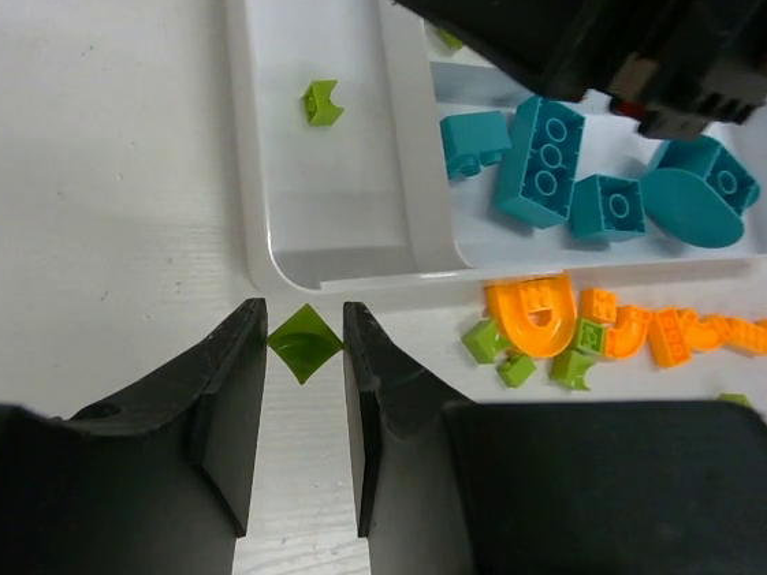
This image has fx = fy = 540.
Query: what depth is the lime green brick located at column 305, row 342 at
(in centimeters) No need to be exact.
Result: 15 cm
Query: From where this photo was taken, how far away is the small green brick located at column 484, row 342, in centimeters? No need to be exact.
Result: 26 cm
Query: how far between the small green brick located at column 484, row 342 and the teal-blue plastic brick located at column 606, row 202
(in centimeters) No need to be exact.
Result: 10 cm
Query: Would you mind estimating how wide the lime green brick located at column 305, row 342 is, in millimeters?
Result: 17 mm
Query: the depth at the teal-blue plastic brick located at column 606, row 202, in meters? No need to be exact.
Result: 0.28 m
